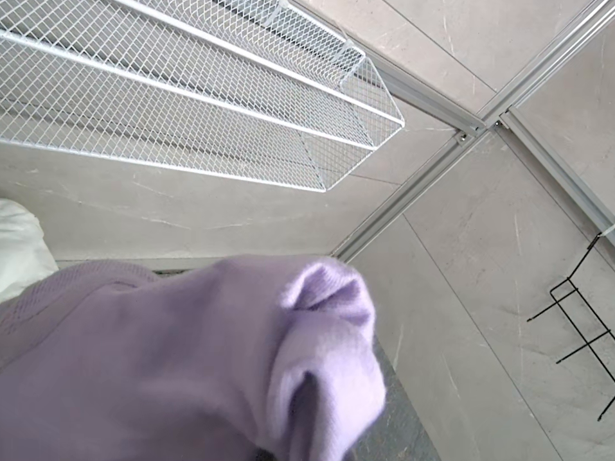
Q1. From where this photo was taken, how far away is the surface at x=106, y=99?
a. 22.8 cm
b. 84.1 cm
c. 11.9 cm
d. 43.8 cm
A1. d

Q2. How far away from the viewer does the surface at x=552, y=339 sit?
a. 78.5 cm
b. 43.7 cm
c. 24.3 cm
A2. a

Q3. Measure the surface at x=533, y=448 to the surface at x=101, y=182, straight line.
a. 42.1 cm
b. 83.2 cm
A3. b

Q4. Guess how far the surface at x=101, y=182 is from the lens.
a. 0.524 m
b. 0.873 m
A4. a

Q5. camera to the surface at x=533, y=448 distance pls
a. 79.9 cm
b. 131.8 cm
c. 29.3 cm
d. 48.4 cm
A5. a

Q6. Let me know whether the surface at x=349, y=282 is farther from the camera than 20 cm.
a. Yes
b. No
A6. b

